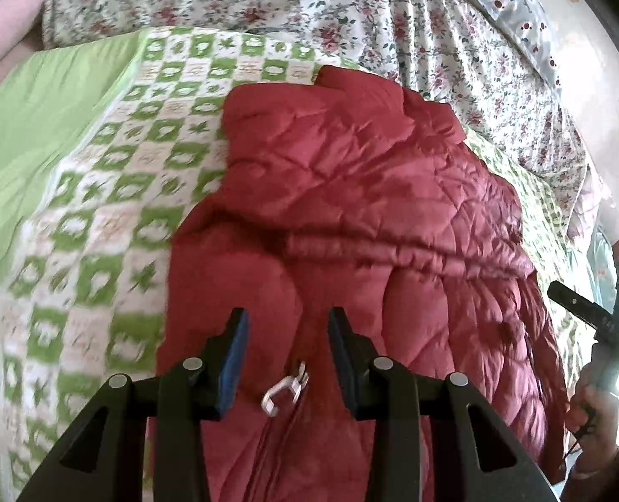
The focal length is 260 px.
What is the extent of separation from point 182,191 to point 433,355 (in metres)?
0.263

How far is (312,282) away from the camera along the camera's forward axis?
0.179m

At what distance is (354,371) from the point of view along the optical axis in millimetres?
77

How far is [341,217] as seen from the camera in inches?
6.78

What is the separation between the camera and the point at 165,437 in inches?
1.69

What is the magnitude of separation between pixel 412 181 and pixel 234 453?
0.233 m

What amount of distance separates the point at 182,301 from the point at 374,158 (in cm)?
17.6

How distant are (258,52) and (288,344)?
1.307 feet

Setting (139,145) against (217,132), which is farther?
(217,132)

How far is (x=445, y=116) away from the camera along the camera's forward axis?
0.325 meters

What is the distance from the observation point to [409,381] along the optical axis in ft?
0.222

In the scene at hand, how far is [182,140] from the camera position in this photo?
0.791ft

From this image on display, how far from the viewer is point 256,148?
6.97 inches

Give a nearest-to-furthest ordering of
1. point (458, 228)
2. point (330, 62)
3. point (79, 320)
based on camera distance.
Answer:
point (79, 320), point (458, 228), point (330, 62)

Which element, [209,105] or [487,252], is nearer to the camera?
[487,252]

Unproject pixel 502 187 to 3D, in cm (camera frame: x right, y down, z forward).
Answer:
(28.1, -8.9, 28.8)

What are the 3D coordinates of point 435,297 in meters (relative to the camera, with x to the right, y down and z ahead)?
(0.115, 0.043, 0.214)

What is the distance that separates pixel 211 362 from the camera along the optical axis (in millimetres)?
76

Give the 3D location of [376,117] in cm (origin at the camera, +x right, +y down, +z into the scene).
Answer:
(6.5, -12.4, 21.5)

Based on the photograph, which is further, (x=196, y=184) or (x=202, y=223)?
(x=196, y=184)

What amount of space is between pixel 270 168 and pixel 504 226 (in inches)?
11.32

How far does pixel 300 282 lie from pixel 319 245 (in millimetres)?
29

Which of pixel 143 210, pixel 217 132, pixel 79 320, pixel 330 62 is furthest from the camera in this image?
pixel 330 62
